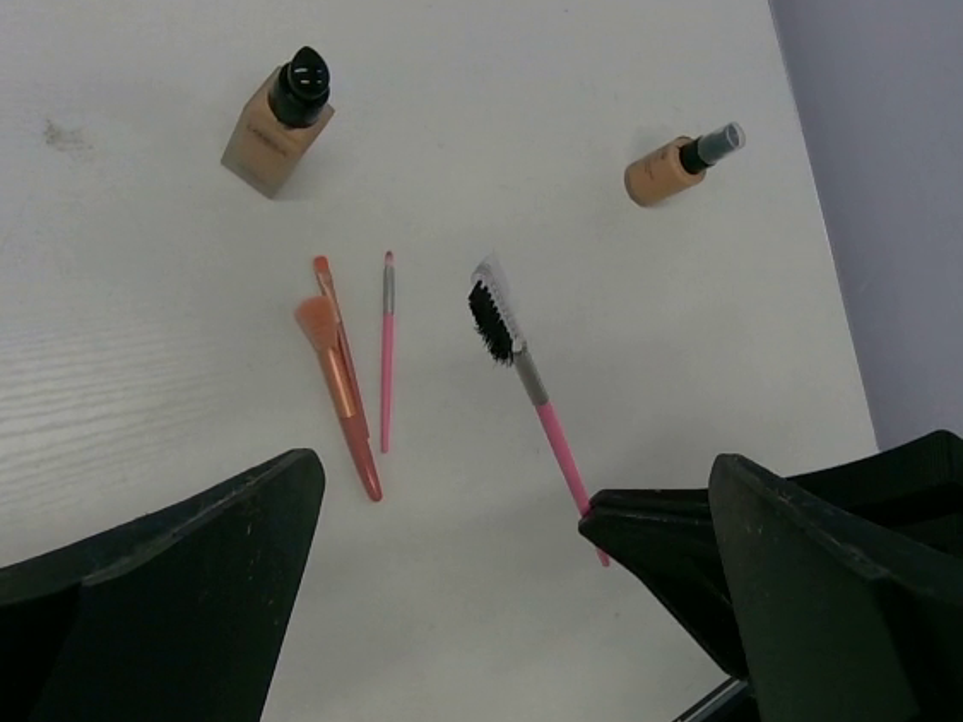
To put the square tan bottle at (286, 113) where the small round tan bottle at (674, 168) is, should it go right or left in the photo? right
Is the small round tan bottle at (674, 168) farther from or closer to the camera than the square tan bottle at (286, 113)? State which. farther
